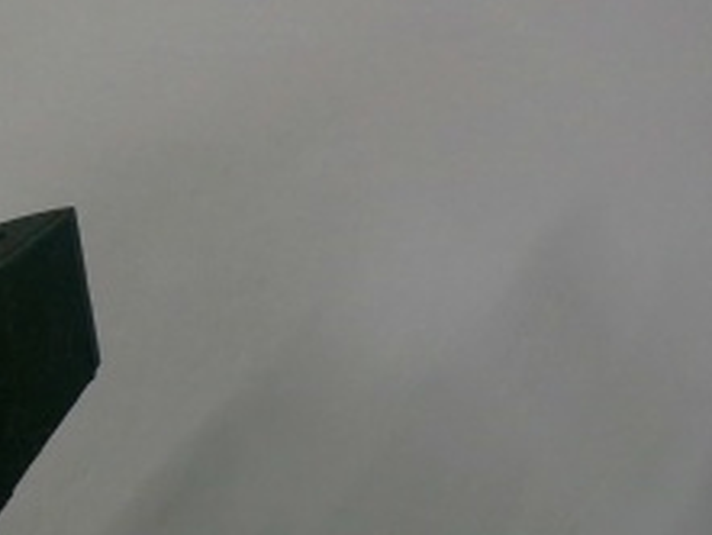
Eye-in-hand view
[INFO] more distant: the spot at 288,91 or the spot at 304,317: the spot at 288,91
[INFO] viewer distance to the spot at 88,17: 182 millimeters
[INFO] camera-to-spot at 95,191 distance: 157 millimeters
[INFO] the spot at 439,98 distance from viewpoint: 168 millimeters
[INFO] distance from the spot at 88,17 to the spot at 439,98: 93 millimeters
